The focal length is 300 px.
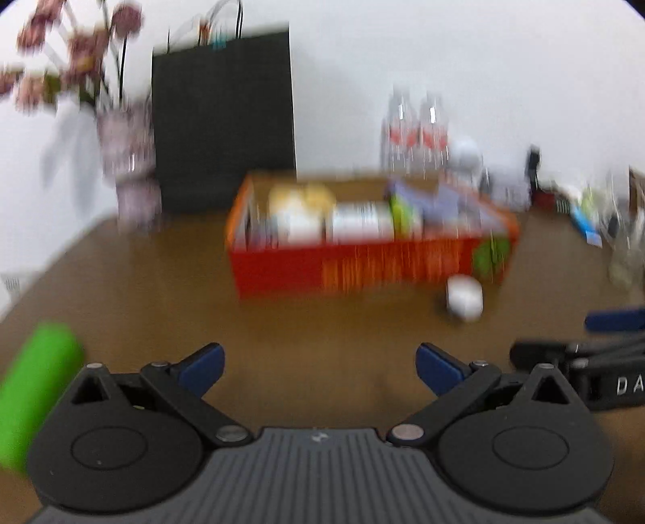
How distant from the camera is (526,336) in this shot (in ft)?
0.813

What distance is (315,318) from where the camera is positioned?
28.7cm

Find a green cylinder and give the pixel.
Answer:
(36, 387)

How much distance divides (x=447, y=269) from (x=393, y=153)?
0.327 metres

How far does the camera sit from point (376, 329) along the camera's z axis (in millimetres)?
271

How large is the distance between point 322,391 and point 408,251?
0.525ft

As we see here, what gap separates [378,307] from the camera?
297 millimetres

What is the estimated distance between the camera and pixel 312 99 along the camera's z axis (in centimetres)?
52.3

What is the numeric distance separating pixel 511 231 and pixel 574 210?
1.523ft

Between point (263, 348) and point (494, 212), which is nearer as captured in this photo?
point (263, 348)

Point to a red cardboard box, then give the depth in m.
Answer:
(363,270), 0.298 m

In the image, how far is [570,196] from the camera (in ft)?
1.826

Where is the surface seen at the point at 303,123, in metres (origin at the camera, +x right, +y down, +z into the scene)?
(-0.036, -0.296, 0.550)

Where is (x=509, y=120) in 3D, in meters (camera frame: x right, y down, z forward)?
(0.440, -0.356, 0.539)

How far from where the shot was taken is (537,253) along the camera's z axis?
39.1 centimetres

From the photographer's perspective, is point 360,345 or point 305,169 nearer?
point 360,345

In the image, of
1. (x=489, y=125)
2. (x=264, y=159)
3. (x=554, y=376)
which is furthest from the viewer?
(x=489, y=125)

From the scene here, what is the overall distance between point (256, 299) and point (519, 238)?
43.4 cm

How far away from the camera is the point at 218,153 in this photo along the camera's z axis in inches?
18.26
